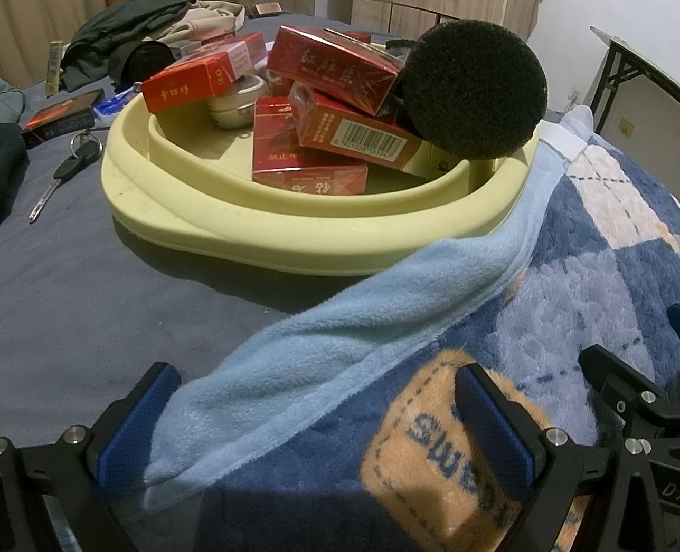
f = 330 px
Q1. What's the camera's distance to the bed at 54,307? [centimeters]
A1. 10.3 cm

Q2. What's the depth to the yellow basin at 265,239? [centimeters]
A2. 9.5 cm

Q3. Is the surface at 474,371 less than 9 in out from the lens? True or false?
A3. True

